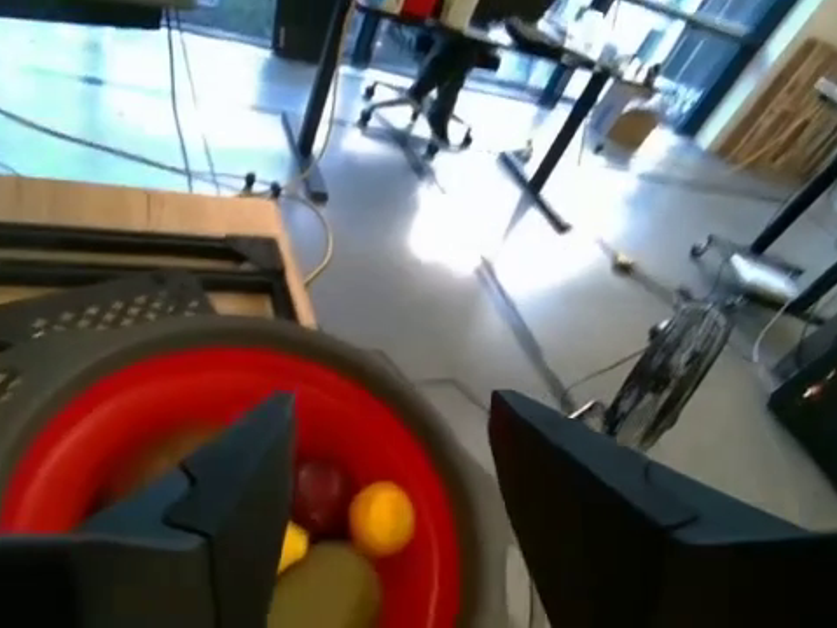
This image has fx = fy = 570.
Q: how far forward along the tool axis is the fruit near (381, 511) relative to the finger tips
(in cm)
A: ~11.1 cm
